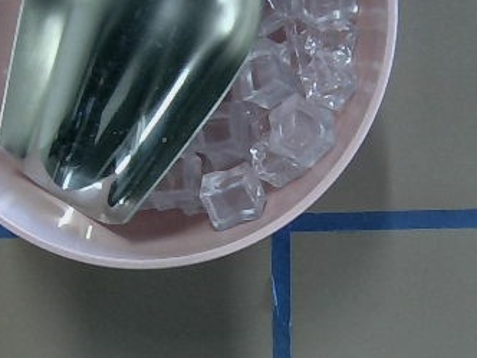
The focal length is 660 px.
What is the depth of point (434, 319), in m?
0.35
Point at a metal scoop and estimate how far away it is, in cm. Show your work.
Pixel: (142, 2)
Opposite edges: (19, 23), (234, 75)
Apparent size = √((234 − 19)² + (75 − 23)²) = 221 px
True size ≈ 9.6 cm
Distance = focal length × true size ÷ apparent size = 660 × 9.6 ÷ 221 = 28.7 cm
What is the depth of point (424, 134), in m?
0.35
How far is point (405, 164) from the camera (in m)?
0.36
